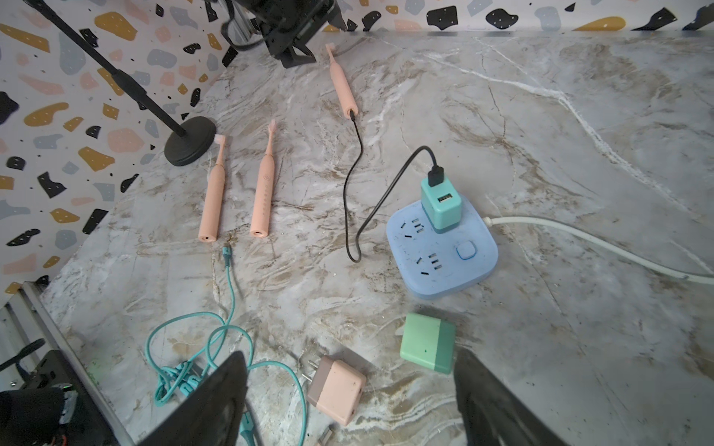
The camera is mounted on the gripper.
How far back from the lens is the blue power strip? 23.9 centimetres
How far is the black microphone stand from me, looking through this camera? 50.1 centimetres
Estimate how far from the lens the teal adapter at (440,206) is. 22.7 centimetres
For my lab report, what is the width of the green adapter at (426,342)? 4.5 centimetres
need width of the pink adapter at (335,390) 4.9 centimetres
